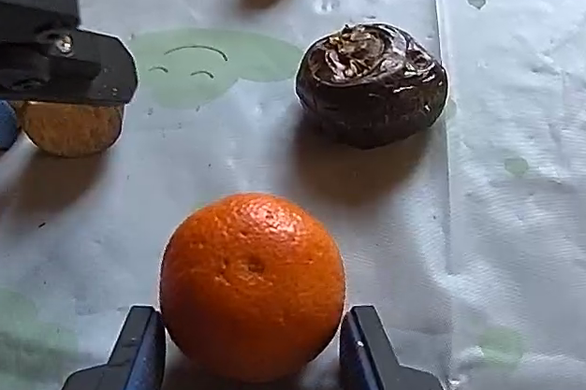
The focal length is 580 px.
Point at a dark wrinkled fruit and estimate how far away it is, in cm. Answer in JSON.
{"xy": [368, 86], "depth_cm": 14.9}
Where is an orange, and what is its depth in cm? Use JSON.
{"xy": [254, 271], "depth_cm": 10.2}
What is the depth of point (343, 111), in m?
0.152
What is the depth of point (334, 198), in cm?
15.4
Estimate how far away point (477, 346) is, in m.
0.119
